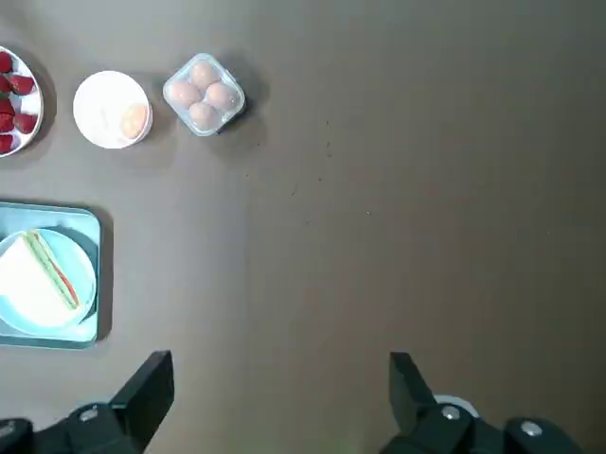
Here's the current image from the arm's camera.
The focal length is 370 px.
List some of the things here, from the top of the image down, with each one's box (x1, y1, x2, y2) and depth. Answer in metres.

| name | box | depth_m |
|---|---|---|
| white plate | [0, 46, 44, 158] | 0.600 |
| clear plastic egg carton | [163, 53, 245, 136] | 0.566 |
| brown egg | [190, 61, 220, 92] | 0.552 |
| white plate | [73, 71, 152, 148] | 0.590 |
| red strawberry | [9, 75, 34, 96] | 0.588 |
| brown egg | [168, 80, 202, 108] | 0.554 |
| brown egg | [205, 82, 240, 112] | 0.560 |
| brown egg | [188, 102, 221, 131] | 0.560 |
| brown egg | [120, 104, 148, 140] | 0.578 |
| red strawberry | [12, 114, 37, 134] | 0.590 |
| red strawberry | [0, 114, 14, 132] | 0.587 |
| red strawberry | [0, 135, 13, 155] | 0.594 |
| light blue tray | [0, 201, 101, 349] | 0.627 |
| light blue plate | [0, 229, 97, 336] | 0.618 |
| sandwich | [0, 230, 83, 327] | 0.573 |

